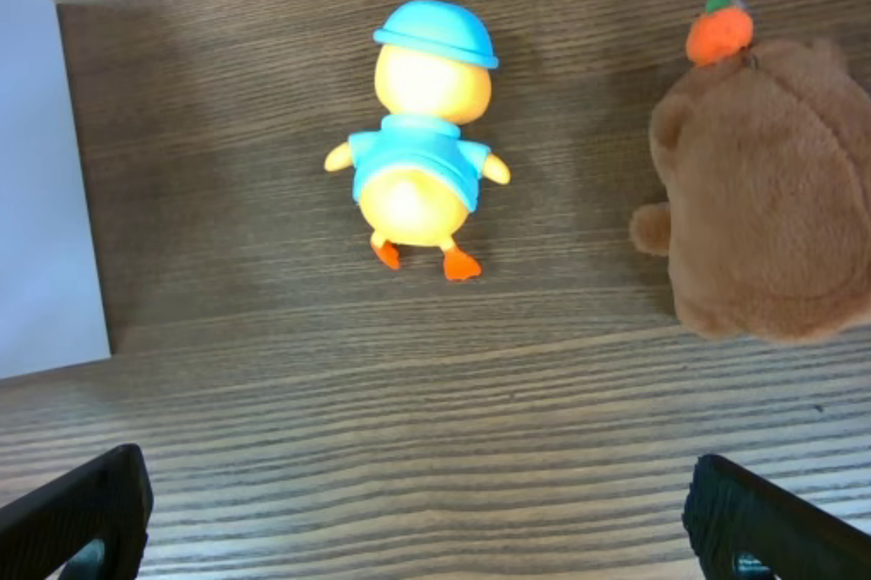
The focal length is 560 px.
<question>In a photo editor, should I drag the brown plush toy right or left to bring it horizontally closer to the duck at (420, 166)?
(A) right (B) left</question>
<answer>B</answer>
<question>Would tapping the brown plush toy from the right move it closer to the middle of the image?
(A) no (B) yes</question>
<answer>B</answer>
<question>Scanning the photo from top to bottom, do you reach the blue hat after the duck?
(A) yes (B) no</question>
<answer>B</answer>
